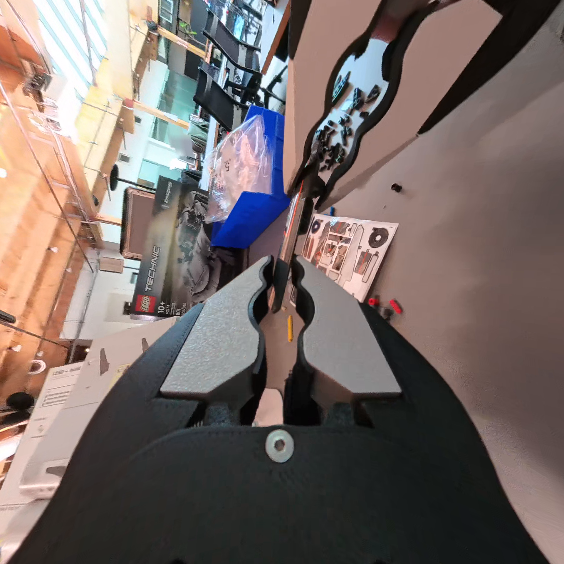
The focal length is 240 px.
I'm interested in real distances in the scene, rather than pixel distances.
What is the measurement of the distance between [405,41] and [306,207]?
0.254 ft

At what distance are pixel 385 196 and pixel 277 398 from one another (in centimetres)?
34.0

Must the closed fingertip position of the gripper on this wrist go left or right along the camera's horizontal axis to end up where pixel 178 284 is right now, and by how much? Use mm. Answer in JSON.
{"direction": "left", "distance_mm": 267}

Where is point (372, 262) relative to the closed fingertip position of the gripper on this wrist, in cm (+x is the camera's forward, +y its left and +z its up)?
(10.6, -9.8, 0.6)

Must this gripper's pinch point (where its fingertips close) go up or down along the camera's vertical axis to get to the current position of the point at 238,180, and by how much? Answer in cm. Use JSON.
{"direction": "up", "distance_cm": 21.5}

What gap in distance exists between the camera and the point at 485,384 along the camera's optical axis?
16.0cm

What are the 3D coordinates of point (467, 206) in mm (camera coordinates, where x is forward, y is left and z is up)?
(189, -148, 60)

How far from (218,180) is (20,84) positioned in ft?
16.778

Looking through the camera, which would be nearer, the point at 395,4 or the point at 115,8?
the point at 395,4

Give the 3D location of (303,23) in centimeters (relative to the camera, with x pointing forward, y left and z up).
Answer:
(9.5, -0.9, 10.4)

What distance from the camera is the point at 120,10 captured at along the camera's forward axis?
4.615 metres

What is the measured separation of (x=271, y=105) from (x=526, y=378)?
3829 mm

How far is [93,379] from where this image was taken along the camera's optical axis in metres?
0.414

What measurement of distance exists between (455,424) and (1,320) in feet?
18.373

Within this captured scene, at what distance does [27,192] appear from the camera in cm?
394.1

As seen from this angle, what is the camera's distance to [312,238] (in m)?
0.368

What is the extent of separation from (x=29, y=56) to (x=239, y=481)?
5.623m

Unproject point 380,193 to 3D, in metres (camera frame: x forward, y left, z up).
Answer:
(0.271, -0.113, 0.101)

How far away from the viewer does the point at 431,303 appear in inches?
7.89

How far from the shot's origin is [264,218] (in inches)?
20.82

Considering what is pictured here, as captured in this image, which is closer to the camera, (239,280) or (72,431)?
(239,280)

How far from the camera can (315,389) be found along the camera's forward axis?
0.070m

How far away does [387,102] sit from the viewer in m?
0.109

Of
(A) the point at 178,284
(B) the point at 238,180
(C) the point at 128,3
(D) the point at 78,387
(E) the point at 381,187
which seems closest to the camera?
(E) the point at 381,187

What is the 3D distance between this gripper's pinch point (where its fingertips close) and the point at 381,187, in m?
0.191

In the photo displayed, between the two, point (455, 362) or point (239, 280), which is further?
point (455, 362)

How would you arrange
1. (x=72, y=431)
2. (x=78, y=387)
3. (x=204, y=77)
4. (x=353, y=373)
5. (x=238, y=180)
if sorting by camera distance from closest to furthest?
(x=353, y=373) → (x=72, y=431) → (x=78, y=387) → (x=238, y=180) → (x=204, y=77)
